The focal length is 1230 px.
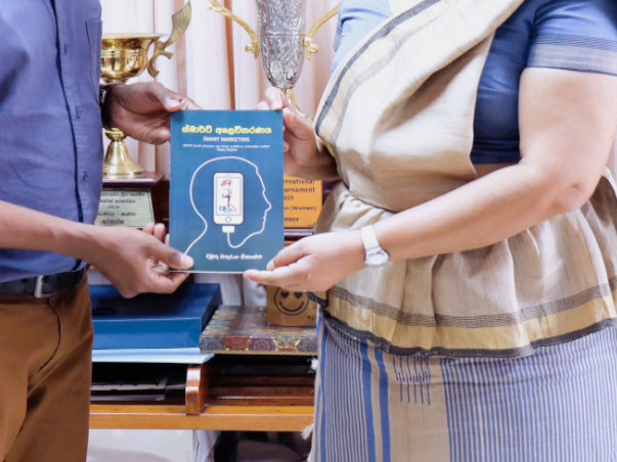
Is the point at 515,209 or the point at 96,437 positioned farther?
the point at 96,437

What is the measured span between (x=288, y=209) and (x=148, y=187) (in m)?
0.28

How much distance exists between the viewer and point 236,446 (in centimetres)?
252

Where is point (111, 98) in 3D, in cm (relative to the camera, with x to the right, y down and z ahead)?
(-32, -21, 197)

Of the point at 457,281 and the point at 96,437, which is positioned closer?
the point at 457,281

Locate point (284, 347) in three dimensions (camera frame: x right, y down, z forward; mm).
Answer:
(-44, 210, 2264)

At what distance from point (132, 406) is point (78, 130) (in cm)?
73

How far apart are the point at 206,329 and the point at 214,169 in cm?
75

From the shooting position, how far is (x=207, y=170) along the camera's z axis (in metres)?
1.65

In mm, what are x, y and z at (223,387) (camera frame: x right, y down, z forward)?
(-159, 290, 2309)

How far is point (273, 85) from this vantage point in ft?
7.99

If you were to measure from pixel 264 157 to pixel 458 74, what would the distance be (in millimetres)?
286

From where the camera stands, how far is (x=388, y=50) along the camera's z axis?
1.60 meters

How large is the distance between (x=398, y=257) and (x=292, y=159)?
0.33m

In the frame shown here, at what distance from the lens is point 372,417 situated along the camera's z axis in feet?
5.42

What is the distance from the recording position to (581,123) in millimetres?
1508

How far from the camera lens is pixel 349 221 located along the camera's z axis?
165cm

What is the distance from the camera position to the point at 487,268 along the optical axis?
158 cm

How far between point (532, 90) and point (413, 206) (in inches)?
8.3

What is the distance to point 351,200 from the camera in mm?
1674
